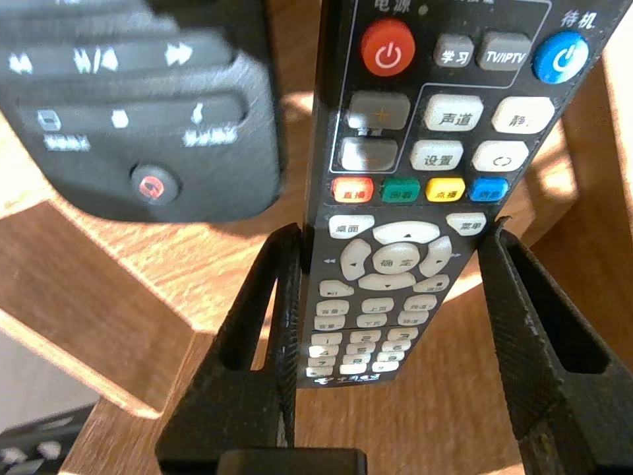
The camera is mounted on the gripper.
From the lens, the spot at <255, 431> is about 0.061 metres away.
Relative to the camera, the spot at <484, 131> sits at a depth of 0.079 metres.
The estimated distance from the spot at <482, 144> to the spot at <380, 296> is 0.051 metres.
